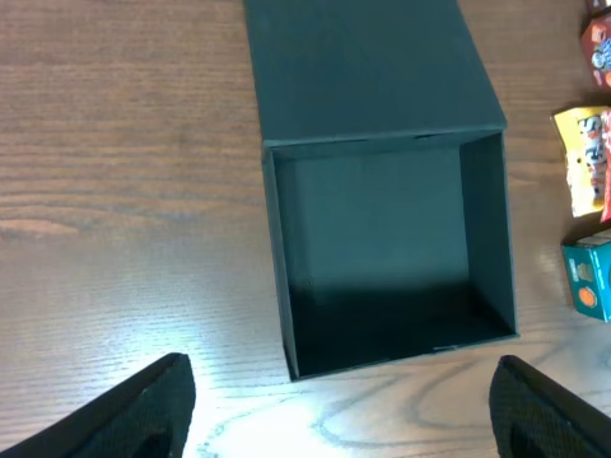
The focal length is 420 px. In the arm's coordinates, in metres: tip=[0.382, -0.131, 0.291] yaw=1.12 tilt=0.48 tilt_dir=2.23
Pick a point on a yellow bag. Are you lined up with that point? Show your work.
Yellow bag: pixel (578, 121)
Where the gripper would land: (266, 255)
Gap right in the image ≈ 0.318 m
Gap up in the image ≈ 0.138 m
Image right, in the arm's axes = (cos(yaw), sin(yaw)) = (cos(1.12), sin(1.12)) = (0.436, 0.900)
Image up, in the arm's axes = (-sin(yaw), cos(yaw)) = (-0.900, 0.436)
Move = gap right × image right + gap up × image up = 0.318 × (0.436, 0.900) + 0.138 × (-0.900, 0.436) = (0.014, 0.346) m
New position = tip + move = (0.382, -0.131) + (0.014, 0.346) = (0.396, 0.215) m
Length of the move = √(0.014² + 0.346²) = 0.346 m
Lined up (within 0.02 m)? 0.346 ≥ 0.02, so no
